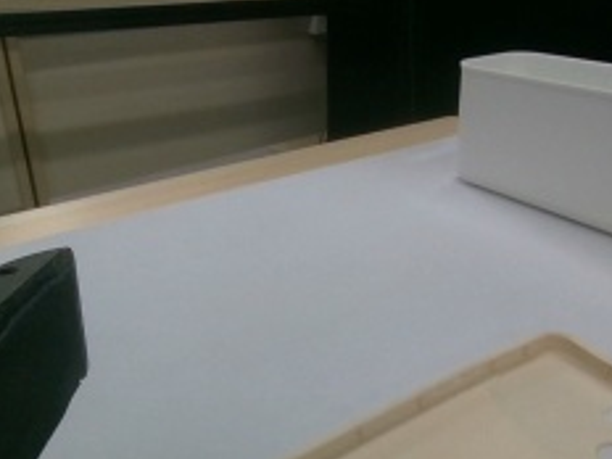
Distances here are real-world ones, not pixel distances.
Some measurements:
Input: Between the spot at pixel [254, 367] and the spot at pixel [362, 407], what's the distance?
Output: 5.3 centimeters
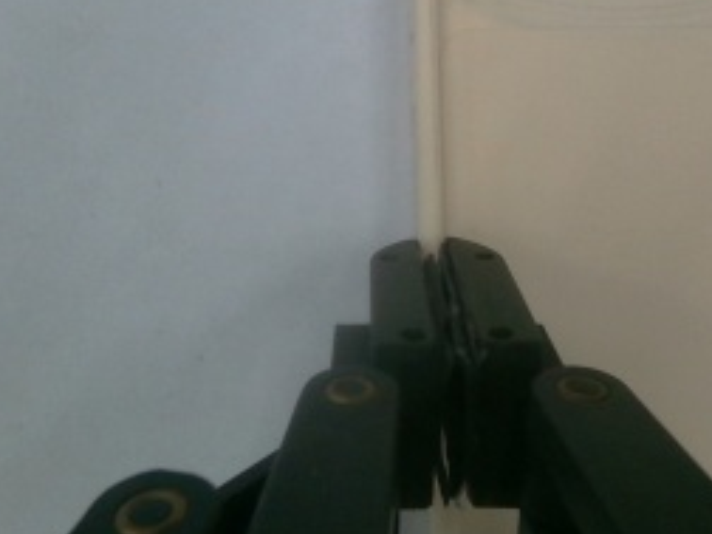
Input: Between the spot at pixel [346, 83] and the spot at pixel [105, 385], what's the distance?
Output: 7.2 centimeters
